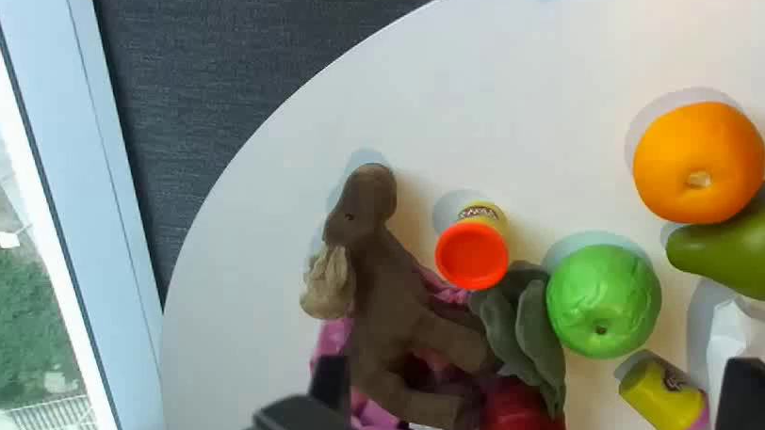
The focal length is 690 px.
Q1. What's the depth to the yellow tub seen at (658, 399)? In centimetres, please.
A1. 52.8 cm

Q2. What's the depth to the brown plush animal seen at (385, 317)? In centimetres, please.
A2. 51.1 cm

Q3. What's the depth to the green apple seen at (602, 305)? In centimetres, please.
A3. 46.0 cm

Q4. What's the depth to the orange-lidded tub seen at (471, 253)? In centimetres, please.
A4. 48.4 cm

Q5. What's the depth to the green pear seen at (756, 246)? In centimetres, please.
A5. 43.2 cm

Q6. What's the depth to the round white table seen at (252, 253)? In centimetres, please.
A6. 59.1 cm

